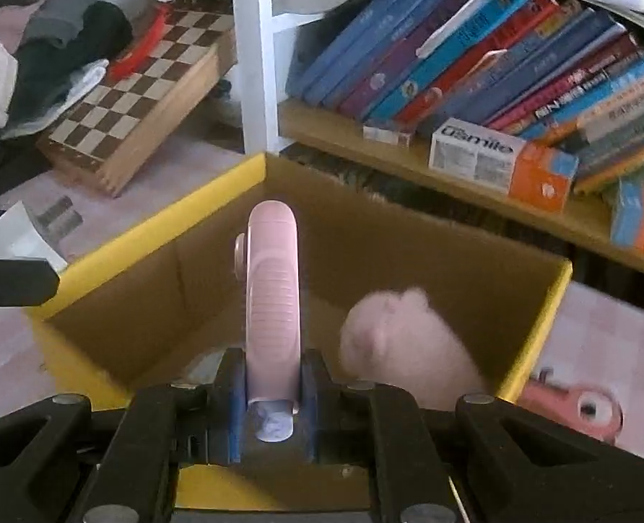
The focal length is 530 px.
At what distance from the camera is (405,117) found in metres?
0.582

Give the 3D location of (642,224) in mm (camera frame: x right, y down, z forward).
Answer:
(289, -29, 422)

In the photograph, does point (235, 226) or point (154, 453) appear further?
point (235, 226)

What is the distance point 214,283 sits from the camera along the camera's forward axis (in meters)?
0.405

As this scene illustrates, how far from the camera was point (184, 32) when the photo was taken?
2.039 ft

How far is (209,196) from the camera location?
14.25 inches

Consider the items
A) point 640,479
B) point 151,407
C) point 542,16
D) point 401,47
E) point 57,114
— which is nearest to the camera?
point 640,479

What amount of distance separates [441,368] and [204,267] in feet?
0.619

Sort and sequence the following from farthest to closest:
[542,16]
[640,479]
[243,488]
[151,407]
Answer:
[542,16]
[243,488]
[151,407]
[640,479]

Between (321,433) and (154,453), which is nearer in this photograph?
(154,453)

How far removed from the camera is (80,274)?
0.955 feet

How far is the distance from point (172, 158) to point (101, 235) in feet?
0.542

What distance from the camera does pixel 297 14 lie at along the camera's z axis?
1.846ft

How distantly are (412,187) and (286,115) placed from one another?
0.176 metres

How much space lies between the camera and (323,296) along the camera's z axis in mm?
435

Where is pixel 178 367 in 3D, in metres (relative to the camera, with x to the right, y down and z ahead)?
(-0.102, 0.078, 0.376)

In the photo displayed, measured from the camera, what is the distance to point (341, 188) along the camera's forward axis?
0.369m

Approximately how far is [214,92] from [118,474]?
2.271 feet

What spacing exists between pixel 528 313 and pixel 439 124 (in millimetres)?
301

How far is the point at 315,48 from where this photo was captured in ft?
2.045

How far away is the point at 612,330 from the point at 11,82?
0.708 m

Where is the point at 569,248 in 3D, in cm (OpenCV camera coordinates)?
(25.8, -1.1, 52.0)

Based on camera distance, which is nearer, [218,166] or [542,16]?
[542,16]
